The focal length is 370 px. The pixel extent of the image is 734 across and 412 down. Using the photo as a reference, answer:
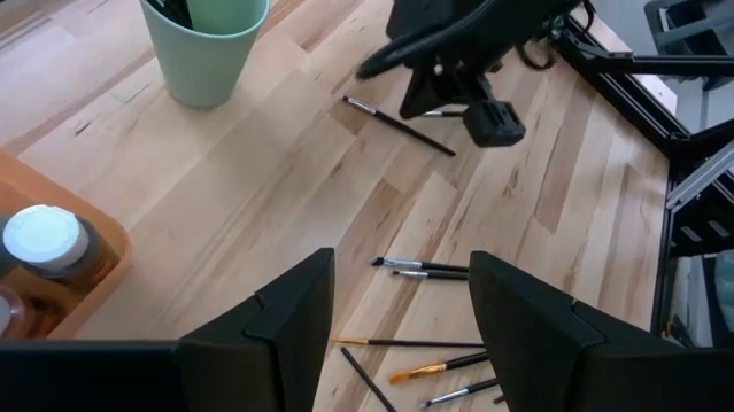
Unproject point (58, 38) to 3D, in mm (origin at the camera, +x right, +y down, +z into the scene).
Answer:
(-241, -131, 290)

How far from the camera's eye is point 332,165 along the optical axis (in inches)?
14.07

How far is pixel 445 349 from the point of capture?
345 mm

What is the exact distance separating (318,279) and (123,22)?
348mm

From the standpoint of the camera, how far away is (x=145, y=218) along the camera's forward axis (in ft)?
0.905

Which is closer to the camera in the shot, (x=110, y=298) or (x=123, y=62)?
(x=110, y=298)

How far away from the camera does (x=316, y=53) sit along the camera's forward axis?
390mm

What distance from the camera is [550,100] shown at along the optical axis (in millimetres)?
540

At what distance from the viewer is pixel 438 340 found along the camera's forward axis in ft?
1.133

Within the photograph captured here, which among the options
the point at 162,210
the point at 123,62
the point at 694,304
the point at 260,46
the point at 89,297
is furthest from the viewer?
the point at 694,304

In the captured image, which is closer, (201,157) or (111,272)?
(111,272)

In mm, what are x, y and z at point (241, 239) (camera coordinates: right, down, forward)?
(-101, 27, 301)

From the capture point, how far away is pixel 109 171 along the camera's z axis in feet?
0.905

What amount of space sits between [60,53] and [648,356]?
1.276 ft

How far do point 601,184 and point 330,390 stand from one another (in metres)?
0.468

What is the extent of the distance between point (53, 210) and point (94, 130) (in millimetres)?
138

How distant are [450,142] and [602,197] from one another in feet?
0.846

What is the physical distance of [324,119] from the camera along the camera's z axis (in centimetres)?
37.0

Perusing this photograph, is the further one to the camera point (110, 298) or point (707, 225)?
point (707, 225)

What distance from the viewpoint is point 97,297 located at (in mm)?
238

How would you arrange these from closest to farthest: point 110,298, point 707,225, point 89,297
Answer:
point 89,297
point 110,298
point 707,225

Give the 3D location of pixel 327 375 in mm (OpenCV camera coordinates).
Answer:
(-31, 136, 295)

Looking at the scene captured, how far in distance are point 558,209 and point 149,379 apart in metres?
0.512
